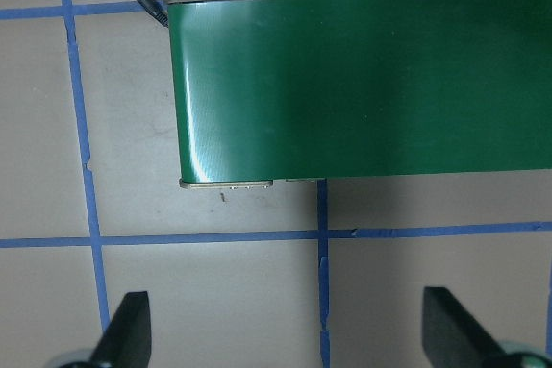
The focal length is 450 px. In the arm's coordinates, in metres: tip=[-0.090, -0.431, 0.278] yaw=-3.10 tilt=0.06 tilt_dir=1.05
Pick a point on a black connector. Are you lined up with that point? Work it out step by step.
Black connector: pixel (147, 2)
Spot straight below the gripper: (272, 164)
Error right in the image ≈ -0.114 m
Error up in the image ≈ 0.144 m
Image right, in the arm's axes = (cos(yaw), sin(yaw)) = (cos(-3.10), sin(-3.10)) = (-0.999, -0.042)
Image up, in the arm's axes = (-sin(yaw), cos(yaw)) = (0.042, -0.999)
Move = error right * image right + error up * image up = -0.114 * (-0.999, -0.042) + 0.144 * (0.042, -0.999) = (0.120, -0.139) m
Goal = tip + move = (-0.090, -0.431) + (0.120, -0.139) = (0.030, -0.570) m
Distance to move = sqrt(0.120^2 + (-0.139)^2) = 0.184 m
Lined up (within 0.02 m)? 0.184 >= 0.02, so no
